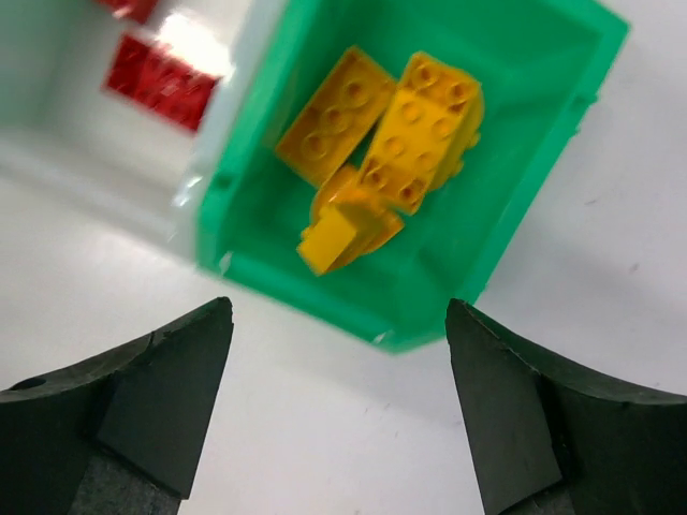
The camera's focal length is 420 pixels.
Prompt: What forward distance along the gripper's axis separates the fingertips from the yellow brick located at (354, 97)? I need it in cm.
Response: about 11.4 centimeters

